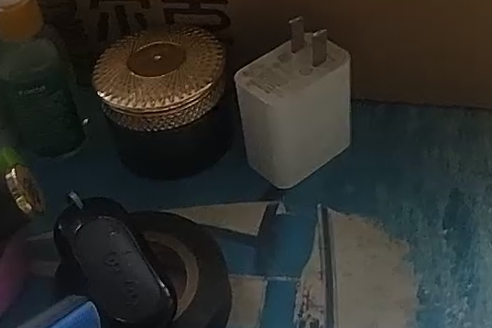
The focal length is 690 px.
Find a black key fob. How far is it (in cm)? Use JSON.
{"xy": [114, 267], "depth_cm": 26.2}
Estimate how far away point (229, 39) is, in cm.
36.2
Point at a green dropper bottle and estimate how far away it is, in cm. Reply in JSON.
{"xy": [32, 60], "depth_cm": 32.4}
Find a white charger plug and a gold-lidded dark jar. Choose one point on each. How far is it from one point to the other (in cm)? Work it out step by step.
White charger plug: pixel (295, 111), depth ≈ 30.8 cm
Gold-lidded dark jar: pixel (165, 97), depth ≈ 31.5 cm
Offset across the image ≈ 6.1 cm
Depth offset = 31.5 − 30.8 = 0.7 cm
Straight-line distance = √(offset across the image² + depth offset²) = √(6.1² + 0.7²) = 6.1 cm
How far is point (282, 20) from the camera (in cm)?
35.1
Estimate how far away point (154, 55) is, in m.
0.338
